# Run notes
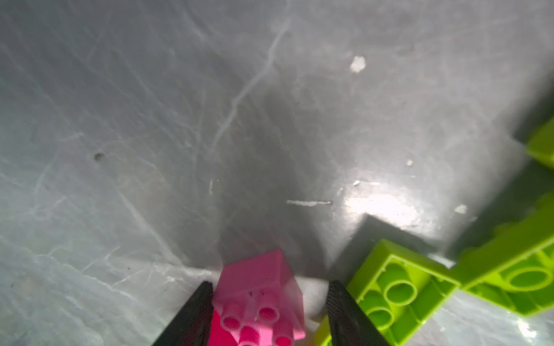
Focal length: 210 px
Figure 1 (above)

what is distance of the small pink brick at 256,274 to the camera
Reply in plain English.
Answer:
Looking through the camera, the small pink brick at 256,274 is about 8.8 centimeters away.
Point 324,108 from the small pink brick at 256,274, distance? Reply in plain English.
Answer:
Measured point to point, point 324,108 and the small pink brick at 256,274 are 6.8 centimeters apart.
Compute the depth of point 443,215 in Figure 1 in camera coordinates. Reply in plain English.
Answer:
The estimated depth of point 443,215 in Figure 1 from the camera is 8.7 centimeters.
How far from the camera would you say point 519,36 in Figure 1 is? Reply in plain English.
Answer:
The camera is separated from point 519,36 in Figure 1 by 6.6 centimeters.
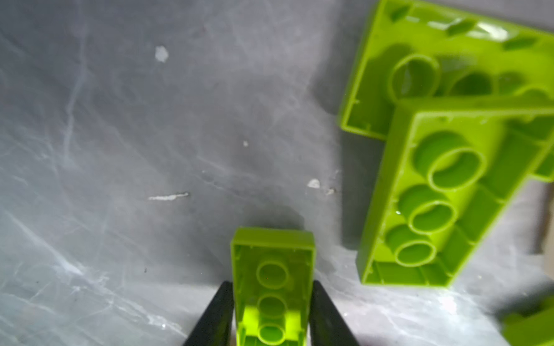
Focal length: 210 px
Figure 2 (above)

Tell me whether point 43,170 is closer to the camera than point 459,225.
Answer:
No.
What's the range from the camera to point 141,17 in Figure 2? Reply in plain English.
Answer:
Looking through the camera, point 141,17 in Figure 2 is about 6.8 centimeters away.
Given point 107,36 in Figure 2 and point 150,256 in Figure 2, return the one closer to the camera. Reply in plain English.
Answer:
Of point 107,36 in Figure 2 and point 150,256 in Figure 2, the lower depth value goes to point 107,36 in Figure 2.
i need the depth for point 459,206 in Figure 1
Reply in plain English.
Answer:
The distance from the camera to point 459,206 in Figure 1 is 8.5 centimeters.
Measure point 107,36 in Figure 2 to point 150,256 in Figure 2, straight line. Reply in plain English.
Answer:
The 3D distance between point 107,36 in Figure 2 and point 150,256 in Figure 2 comes to 8.7 centimeters.
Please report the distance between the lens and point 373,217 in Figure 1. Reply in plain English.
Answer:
The depth of point 373,217 in Figure 1 is 9.0 centimeters.
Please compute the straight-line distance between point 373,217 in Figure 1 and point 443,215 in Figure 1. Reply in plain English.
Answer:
Straight-line distance, point 373,217 in Figure 1 to point 443,215 in Figure 1: 2.8 centimeters.
